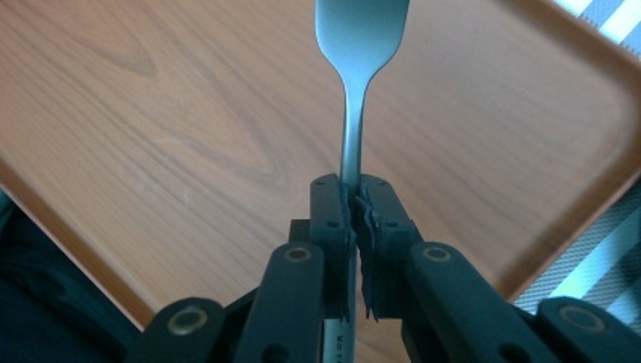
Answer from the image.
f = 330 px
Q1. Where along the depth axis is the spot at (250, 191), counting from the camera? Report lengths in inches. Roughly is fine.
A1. 7

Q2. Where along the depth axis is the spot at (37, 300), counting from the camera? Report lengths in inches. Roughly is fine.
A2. 11

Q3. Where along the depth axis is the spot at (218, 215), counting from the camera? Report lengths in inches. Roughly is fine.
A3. 8

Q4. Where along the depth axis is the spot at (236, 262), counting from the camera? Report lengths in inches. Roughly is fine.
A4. 8

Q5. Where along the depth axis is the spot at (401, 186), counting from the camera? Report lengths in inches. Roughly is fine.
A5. 7

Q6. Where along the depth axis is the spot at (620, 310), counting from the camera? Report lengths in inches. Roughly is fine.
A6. 6

